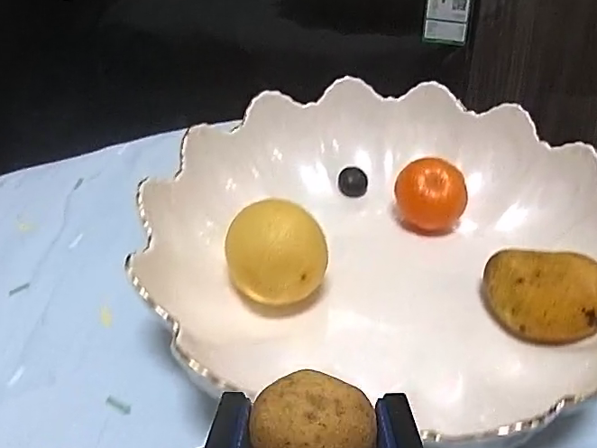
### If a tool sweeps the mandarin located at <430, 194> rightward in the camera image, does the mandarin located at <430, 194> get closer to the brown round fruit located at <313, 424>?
no

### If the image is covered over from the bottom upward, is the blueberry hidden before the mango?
no

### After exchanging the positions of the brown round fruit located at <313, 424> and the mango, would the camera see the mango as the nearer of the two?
yes

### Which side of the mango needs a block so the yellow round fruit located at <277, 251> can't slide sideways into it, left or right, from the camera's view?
left

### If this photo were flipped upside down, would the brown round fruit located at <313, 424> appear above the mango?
yes

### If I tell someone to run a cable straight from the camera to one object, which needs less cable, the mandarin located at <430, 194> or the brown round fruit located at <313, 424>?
the brown round fruit

